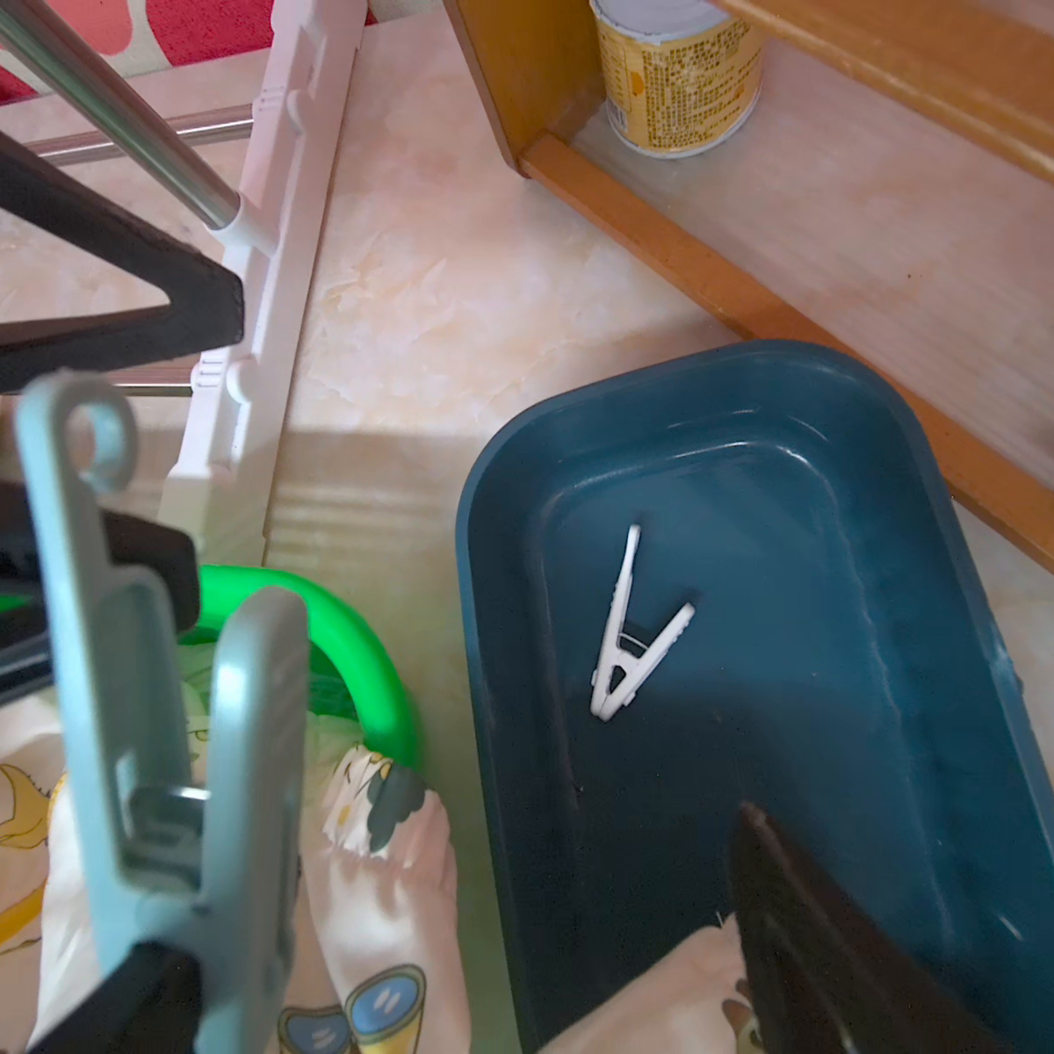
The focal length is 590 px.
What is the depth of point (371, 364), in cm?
33.8
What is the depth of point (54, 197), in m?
0.113
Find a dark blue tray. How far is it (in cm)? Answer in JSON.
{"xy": [832, 700], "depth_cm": 23.8}
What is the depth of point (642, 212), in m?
0.288
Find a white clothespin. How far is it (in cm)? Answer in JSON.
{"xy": [610, 696], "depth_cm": 25.6}
